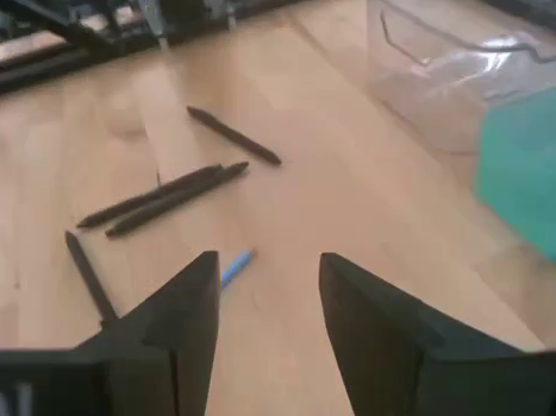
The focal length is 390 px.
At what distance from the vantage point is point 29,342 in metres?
0.27

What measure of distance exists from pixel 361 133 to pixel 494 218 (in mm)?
144

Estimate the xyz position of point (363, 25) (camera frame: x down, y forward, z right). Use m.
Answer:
(-0.254, 0.545, 0.117)

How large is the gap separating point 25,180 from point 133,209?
152mm

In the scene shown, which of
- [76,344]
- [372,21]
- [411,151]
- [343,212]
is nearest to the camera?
[76,344]

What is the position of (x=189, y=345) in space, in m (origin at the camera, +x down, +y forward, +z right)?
(0.024, 0.065, -0.015)

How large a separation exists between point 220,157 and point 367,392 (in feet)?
1.10

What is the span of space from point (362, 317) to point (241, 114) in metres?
0.38

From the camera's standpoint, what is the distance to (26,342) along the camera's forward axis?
27.0 cm

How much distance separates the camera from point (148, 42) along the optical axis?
0.57m

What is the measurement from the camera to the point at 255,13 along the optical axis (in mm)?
604

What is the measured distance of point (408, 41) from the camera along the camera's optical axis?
0.51m

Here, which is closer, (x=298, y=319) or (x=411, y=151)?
(x=298, y=319)

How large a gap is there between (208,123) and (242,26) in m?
0.24

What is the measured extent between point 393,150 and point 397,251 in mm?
116

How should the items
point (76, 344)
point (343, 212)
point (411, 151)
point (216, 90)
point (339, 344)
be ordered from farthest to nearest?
point (216, 90) → point (411, 151) → point (343, 212) → point (76, 344) → point (339, 344)

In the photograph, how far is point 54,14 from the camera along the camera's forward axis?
52.8 centimetres

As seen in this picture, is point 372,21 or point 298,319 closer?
point 298,319

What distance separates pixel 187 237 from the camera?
327 millimetres

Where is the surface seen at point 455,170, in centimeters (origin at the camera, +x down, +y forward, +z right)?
(-3.3, 35.3, 15.5)

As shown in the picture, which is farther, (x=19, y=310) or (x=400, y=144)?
(x=400, y=144)

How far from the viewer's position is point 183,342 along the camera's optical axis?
62mm

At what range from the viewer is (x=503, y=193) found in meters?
0.30
